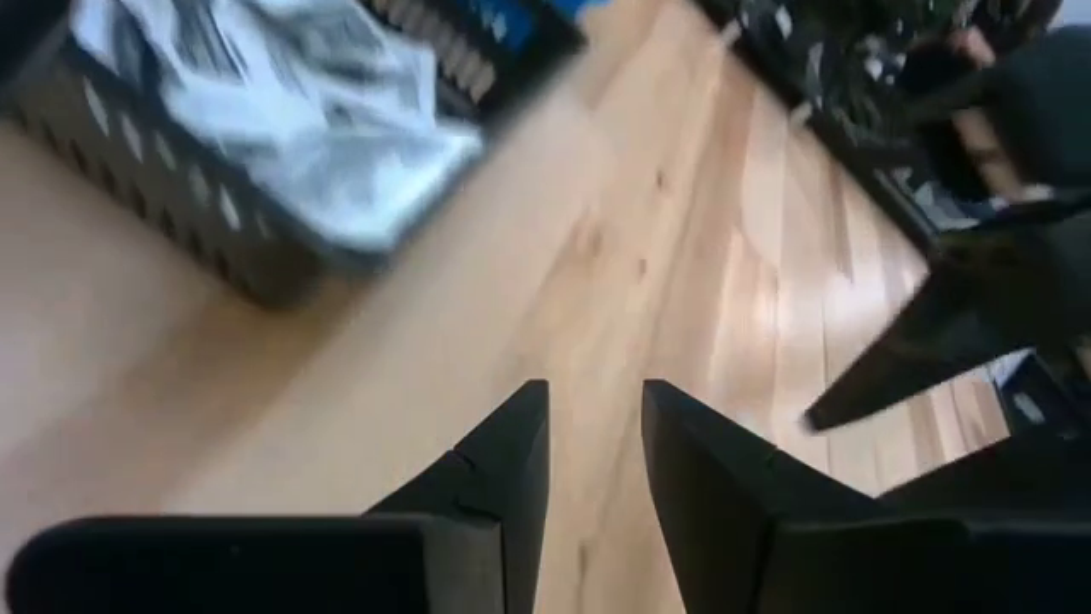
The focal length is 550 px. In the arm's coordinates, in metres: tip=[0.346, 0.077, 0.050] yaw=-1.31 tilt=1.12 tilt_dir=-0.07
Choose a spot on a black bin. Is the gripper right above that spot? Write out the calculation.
Black bin: at (203, 239)
Where the gripper would land: (463, 500)
Offset right in the image ≈ -0.080 m
Offset up in the image ≈ 0.035 m
Image right, in the arm's axes = (cos(yaw), sin(yaw)) = (cos(-1.31), sin(-1.31)) = (0.258, -0.966)
Image up, in the arm's axes = (-sin(yaw), cos(yaw)) = (0.966, 0.258)
Move = offset right · image right + offset up · image up = -0.080 · (0.258, -0.966) + 0.035 · (0.966, 0.258) = (0.013, 0.086) m
New position = tip + move = (0.346, 0.077) + (0.013, 0.086) = (0.359, 0.163) m
Distance to move = √(0.013² + 0.086²) = 0.087 m
Lined up (within 0.02 m)? 0.087 ≥ 0.02, so no
